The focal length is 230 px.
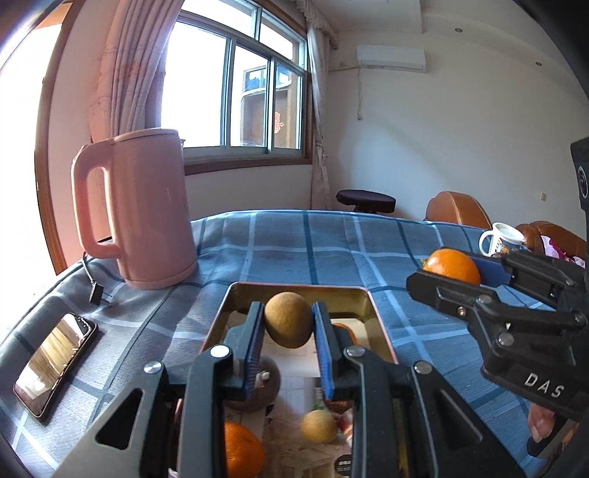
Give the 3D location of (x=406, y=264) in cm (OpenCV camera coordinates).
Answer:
(21.9, 2.4, 37.6)

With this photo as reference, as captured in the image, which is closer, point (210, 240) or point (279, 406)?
point (279, 406)

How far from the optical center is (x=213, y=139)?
127.6cm

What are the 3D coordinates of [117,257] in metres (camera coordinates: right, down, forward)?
(-0.250, 0.009, 0.263)

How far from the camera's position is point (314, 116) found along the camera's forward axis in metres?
2.08

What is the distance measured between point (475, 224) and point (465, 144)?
4.559 feet

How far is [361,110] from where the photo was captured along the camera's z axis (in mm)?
2098

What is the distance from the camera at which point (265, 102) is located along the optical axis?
1579mm

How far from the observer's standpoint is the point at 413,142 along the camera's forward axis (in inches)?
77.30

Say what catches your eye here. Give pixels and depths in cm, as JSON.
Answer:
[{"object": "pale round fruit", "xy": [318, 426], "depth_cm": 11.7}, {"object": "tin", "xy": [379, 320], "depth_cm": 18.6}]

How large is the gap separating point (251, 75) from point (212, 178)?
97.3cm

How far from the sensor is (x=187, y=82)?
3.065ft

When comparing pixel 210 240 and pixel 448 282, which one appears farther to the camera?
pixel 210 240

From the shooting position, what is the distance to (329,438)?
0.11 metres

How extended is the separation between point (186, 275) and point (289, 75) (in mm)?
2299

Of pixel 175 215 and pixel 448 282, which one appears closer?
pixel 448 282

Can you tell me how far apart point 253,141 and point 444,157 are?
6.496ft

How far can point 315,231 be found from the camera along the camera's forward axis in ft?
1.39
